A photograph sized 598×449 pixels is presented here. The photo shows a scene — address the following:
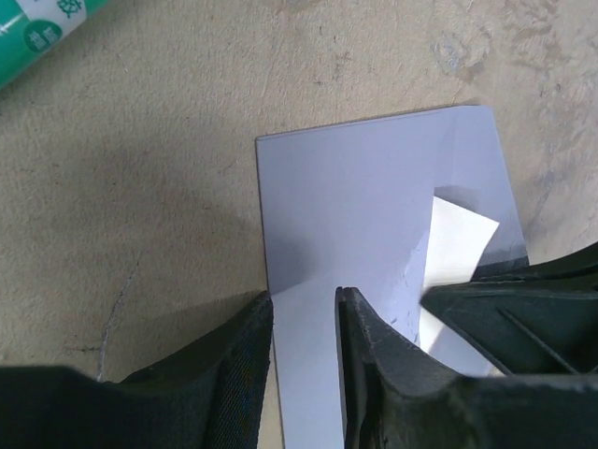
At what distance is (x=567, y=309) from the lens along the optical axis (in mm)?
183

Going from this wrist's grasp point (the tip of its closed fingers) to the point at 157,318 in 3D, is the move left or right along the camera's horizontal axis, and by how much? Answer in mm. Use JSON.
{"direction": "left", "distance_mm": 48}

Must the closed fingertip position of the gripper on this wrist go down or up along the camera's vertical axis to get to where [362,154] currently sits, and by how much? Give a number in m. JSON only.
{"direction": "up", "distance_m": 0.053}

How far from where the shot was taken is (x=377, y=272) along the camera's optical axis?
7.32 inches

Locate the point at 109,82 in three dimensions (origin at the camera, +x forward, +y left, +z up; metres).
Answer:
(0.102, 0.046, 0.035)

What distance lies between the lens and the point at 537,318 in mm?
188

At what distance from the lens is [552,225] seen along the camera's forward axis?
309 millimetres

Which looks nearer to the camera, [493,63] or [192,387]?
[192,387]

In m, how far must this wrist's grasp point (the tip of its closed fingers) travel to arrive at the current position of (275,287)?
0.013

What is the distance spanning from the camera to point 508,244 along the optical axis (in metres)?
0.230

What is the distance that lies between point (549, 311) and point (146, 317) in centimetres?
18.0

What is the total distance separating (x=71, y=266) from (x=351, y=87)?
4.18 inches

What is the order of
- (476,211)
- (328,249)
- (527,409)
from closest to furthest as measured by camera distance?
(527,409), (328,249), (476,211)

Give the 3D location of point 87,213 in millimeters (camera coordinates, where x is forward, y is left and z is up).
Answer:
(108, 54, 3)

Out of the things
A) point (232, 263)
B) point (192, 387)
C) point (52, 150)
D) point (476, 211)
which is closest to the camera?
point (192, 387)

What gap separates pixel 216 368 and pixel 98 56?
7.7 cm

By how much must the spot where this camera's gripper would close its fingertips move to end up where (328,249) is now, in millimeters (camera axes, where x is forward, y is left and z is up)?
(15, -8, 15)

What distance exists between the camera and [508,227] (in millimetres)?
231

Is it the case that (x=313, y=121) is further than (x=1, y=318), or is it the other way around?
(x=313, y=121)

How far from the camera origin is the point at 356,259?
0.175 m

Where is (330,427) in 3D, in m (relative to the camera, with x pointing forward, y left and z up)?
(0.202, -0.016, -0.103)

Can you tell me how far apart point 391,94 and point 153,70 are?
92 millimetres

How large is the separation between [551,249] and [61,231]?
0.353 m

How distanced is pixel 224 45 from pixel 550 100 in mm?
225

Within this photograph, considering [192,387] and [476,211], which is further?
[476,211]

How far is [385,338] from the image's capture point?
95 millimetres

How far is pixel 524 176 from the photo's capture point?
0.253 meters
